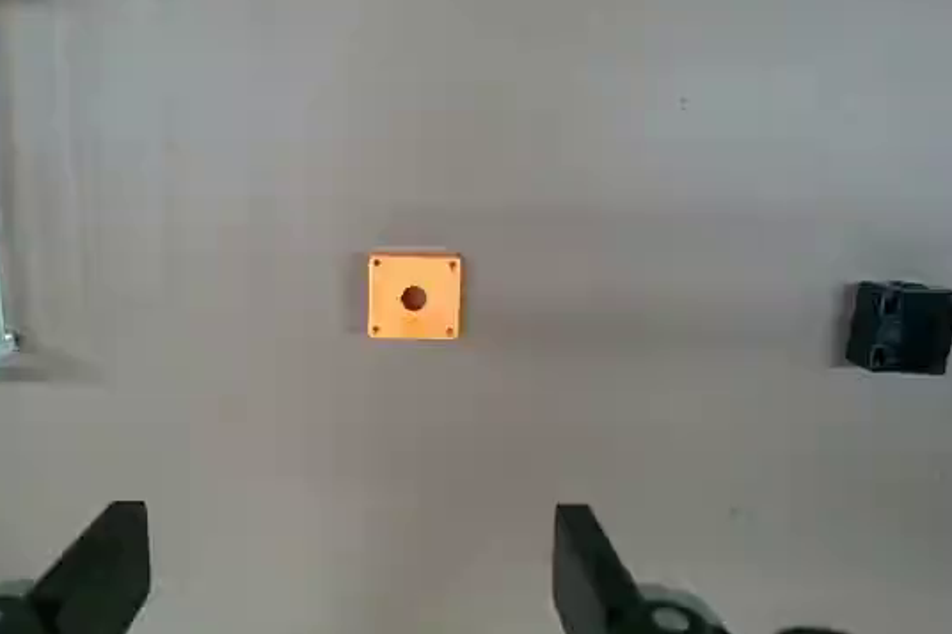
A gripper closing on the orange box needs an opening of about eight centimetres.
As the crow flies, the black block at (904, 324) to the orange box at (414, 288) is forty-two centimetres.
